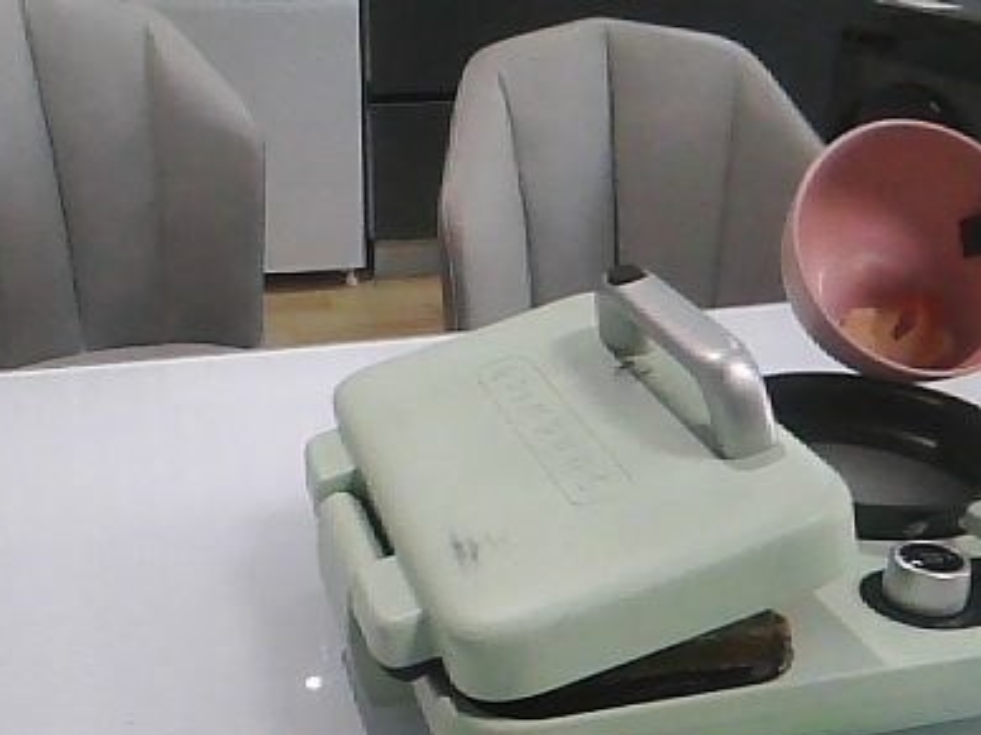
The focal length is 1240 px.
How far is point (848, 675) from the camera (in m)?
0.483
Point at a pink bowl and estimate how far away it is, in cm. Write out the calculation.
Pixel: (871, 233)
Edge pixels: (860, 126), (954, 374)
Apparent span = √((954 - 860)² + (374 - 126)²) = 265 px
Physical span ≈ 12.8 cm
Distance = focal length · physical span / apparent span = 1240 · 12.8 / 265 = 59.9 cm
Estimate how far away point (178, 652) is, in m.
0.593
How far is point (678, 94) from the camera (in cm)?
143.6
